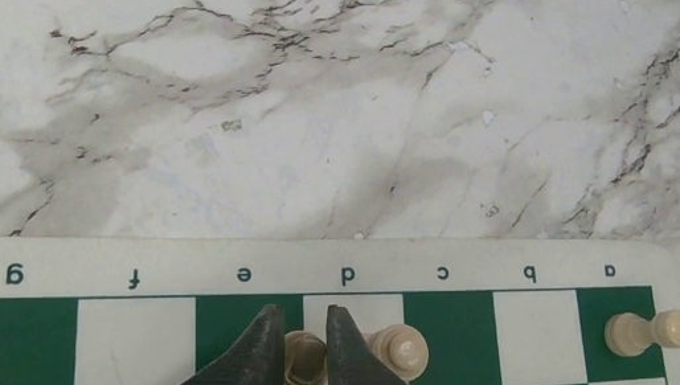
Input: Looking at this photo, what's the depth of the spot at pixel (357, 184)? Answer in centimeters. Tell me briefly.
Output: 22.1 centimetres from the camera.
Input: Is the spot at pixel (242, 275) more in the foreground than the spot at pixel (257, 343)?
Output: No.
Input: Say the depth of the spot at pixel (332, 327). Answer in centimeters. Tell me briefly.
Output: 12.2 centimetres, roughly.
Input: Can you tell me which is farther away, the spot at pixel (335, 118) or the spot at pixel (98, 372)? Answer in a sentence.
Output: The spot at pixel (335, 118) sits farther back.
